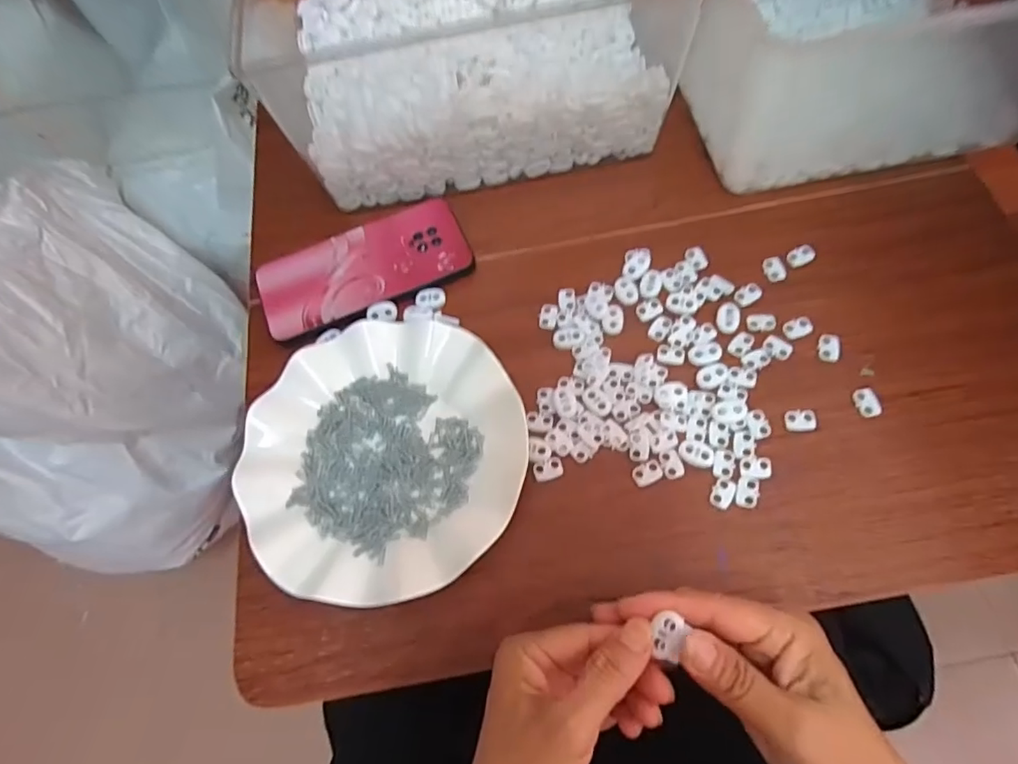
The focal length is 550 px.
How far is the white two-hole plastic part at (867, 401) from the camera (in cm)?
36.0
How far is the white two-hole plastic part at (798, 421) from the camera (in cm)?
35.9
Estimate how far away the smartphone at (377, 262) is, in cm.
42.6
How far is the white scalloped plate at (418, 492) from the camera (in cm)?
36.2
